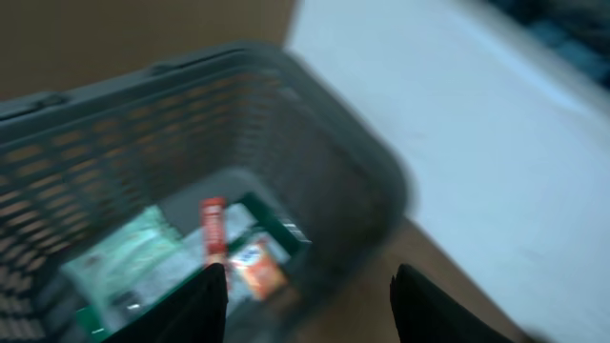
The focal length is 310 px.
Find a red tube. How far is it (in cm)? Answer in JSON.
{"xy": [212, 227], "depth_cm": 49.5}
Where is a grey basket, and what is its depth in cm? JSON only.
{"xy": [315, 143], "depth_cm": 43.4}
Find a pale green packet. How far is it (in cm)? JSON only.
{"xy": [125, 257], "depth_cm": 43.1}
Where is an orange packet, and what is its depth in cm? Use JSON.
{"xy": [257, 267], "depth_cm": 46.5}
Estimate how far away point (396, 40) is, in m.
0.528
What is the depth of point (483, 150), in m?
0.508
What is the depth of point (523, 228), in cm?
51.9
